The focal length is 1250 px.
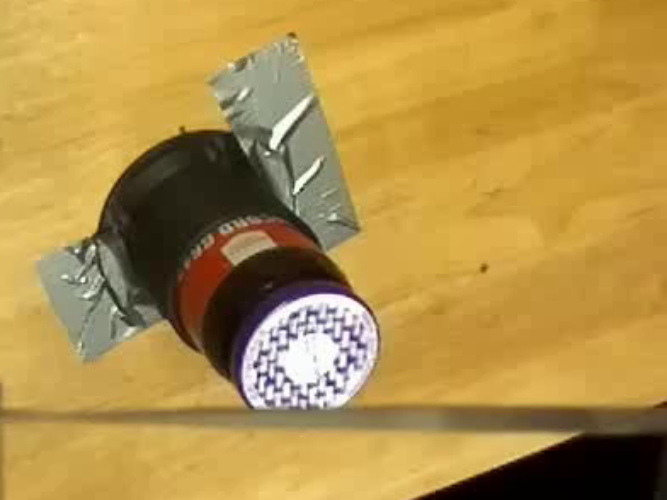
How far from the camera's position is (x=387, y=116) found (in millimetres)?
662

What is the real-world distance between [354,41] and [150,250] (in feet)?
0.483

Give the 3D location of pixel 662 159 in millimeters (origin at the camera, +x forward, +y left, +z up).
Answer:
(756, -182, 52)

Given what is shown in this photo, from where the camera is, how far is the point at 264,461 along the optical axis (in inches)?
28.83

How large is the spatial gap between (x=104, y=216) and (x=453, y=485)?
0.343 metres

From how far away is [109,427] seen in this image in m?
0.672

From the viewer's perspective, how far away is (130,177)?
610mm

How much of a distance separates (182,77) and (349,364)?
0.529 ft

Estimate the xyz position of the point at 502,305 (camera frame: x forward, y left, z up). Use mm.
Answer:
(755, -95, -32)

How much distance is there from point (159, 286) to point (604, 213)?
288mm

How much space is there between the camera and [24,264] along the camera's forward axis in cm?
60.6

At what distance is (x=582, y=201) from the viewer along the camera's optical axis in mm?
746

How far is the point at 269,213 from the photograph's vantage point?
58.2 cm

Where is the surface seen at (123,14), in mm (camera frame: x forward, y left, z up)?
(571, 97, 109)

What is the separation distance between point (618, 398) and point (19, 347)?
0.396 metres

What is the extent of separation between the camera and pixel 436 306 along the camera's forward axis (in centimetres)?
73.4

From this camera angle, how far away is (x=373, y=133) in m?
0.662

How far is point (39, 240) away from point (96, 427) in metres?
0.121
